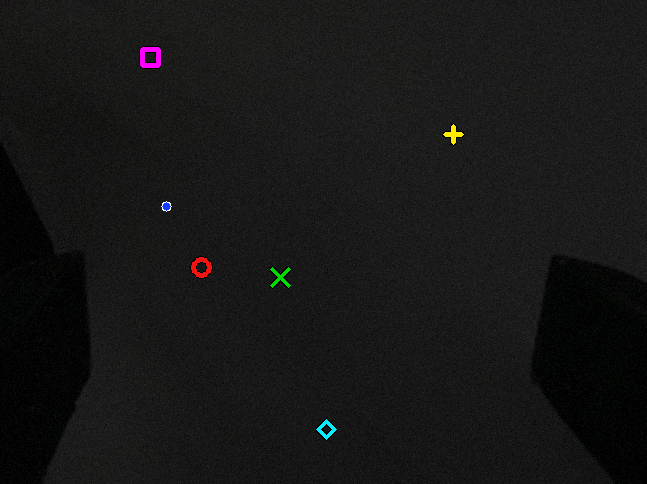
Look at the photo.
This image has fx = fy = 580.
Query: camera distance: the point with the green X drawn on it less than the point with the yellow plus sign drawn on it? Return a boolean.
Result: True
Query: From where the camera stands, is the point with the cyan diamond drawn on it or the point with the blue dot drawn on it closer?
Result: The point with the cyan diamond drawn on it
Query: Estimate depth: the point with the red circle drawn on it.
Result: 16.6 cm
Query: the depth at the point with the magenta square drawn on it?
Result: 24.4 cm
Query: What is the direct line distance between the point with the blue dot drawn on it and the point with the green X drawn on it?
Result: 4.7 cm
